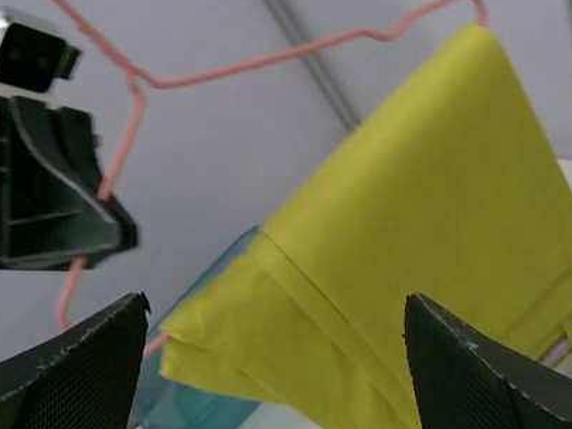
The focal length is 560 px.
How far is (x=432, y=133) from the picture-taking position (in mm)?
354

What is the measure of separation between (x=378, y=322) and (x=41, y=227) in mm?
221

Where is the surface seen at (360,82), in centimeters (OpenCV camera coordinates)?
(13.4, -23.7, 100.4)

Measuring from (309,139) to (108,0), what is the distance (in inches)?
16.75

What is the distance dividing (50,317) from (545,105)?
78.6cm

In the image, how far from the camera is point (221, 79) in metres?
0.93

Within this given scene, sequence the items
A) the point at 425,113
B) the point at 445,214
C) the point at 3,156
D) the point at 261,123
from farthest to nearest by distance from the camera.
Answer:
1. the point at 261,123
2. the point at 445,214
3. the point at 425,113
4. the point at 3,156

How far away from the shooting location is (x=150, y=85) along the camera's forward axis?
866mm

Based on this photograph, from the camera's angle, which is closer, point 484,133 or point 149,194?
point 484,133

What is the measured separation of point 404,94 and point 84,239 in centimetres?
21.5

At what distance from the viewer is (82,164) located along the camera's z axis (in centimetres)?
32.0

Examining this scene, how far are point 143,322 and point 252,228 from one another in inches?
31.92

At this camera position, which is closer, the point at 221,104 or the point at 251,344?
the point at 251,344

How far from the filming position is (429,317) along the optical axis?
0.13m

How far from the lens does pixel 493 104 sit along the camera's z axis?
36.6cm

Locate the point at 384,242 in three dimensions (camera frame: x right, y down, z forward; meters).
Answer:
(0.064, 0.019, 0.363)

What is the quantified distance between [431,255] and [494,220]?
5.6 centimetres

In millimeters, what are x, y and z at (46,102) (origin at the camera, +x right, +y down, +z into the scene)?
(-146, -68, 338)

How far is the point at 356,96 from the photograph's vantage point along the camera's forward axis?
105.0cm

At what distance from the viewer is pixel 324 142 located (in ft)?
3.53

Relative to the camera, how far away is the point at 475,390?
3.85 inches

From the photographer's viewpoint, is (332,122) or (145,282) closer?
(145,282)

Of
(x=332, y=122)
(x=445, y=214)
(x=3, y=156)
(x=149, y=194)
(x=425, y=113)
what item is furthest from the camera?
(x=332, y=122)
